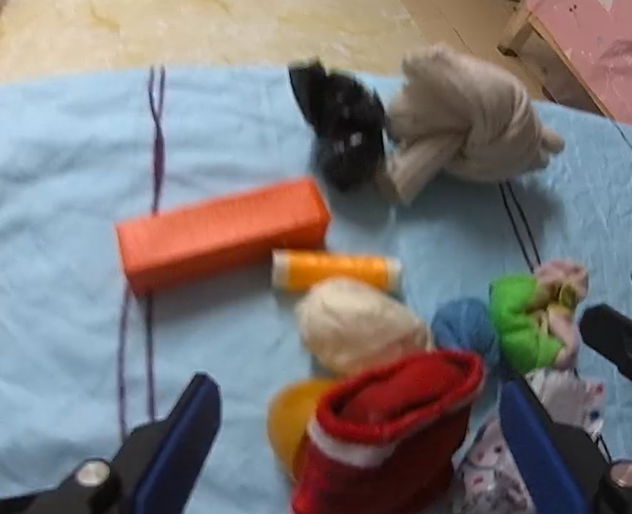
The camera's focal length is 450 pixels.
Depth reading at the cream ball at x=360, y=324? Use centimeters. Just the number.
14.7

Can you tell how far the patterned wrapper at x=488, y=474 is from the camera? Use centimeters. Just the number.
13.5

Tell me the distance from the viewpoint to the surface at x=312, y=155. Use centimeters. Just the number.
23.9

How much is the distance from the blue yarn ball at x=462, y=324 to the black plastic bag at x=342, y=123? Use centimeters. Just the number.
10.8

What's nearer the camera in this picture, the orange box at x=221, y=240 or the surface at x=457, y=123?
orange box at x=221, y=240

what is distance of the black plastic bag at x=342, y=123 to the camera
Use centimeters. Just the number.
20.8

